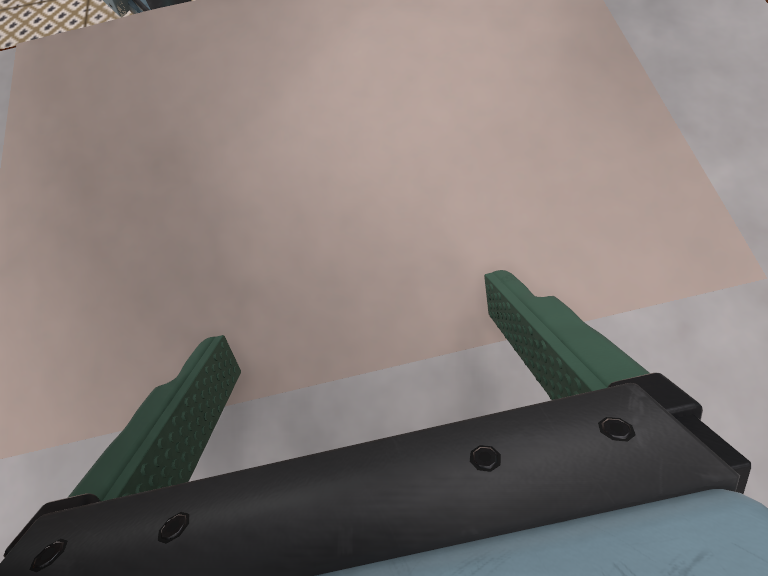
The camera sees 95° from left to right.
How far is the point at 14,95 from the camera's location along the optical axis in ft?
0.836

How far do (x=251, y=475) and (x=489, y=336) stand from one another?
0.464 ft

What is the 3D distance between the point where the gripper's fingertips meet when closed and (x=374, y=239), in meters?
0.066

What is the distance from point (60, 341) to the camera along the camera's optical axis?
197mm

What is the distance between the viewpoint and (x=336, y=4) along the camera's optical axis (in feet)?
0.845

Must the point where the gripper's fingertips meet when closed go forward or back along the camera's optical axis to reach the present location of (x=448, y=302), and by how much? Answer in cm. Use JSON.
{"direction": "forward", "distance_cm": 3.5}

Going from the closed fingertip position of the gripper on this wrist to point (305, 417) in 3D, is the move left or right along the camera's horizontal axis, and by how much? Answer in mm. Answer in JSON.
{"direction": "left", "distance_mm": 28}

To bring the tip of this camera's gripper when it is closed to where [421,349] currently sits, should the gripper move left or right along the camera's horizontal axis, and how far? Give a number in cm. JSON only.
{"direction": "right", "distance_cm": 3.0}

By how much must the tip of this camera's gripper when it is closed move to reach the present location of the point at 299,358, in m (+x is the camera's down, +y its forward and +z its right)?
(0.021, 0.033, -0.033)

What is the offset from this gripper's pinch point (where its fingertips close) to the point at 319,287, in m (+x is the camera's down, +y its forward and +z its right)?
(-0.016, 0.043, -0.025)

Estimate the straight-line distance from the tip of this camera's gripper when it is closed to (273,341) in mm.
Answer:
62

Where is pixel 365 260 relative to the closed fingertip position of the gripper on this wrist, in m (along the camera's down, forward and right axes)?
(-0.031, 0.046, 0.000)

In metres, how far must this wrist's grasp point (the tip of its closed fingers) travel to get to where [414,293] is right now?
0.049

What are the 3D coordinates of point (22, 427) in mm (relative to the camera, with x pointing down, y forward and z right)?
(73, 184, -188)

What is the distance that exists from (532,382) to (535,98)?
17.2 cm

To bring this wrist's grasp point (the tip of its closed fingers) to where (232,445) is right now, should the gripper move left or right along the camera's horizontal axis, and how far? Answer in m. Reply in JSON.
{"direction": "left", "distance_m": 0.064}

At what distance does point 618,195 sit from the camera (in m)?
0.198

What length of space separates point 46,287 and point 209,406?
0.540ft

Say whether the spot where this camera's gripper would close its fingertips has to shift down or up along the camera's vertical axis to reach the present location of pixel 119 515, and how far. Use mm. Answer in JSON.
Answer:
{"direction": "down", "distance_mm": 23}

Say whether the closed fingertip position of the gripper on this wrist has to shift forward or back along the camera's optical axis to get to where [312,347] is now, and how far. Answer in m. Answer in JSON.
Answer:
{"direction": "forward", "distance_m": 0.034}
